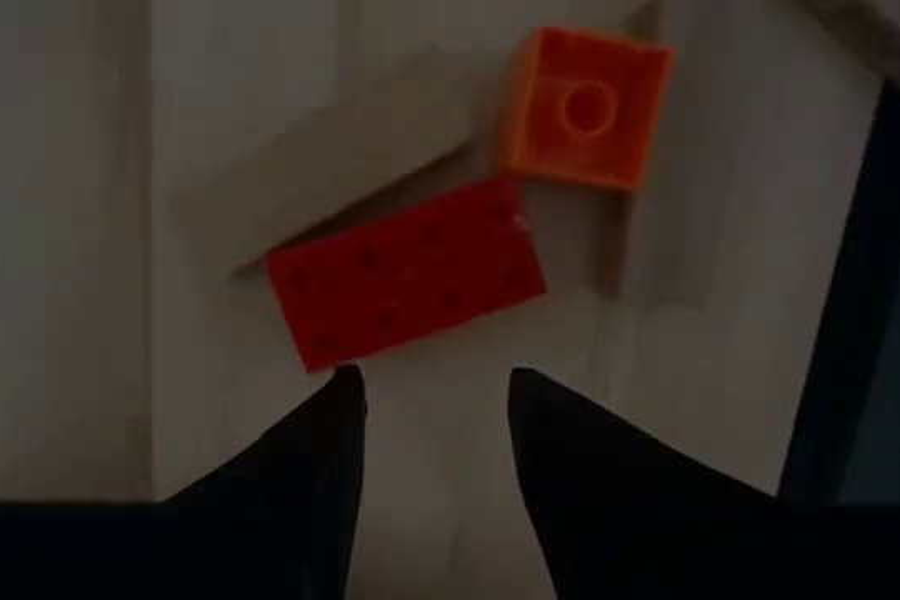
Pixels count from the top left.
- To shift the view from the orange brick at (589, 109) toward the red brick at (405, 295), should the camera pan left or right?
- left
- Suppose a detector swapped the horizontal pixel positions of the orange brick at (589, 109) and the red brick at (405, 295), with x growing rightward. Would the x-value it gives the red brick at (405, 295) be too small or too large?
- too large
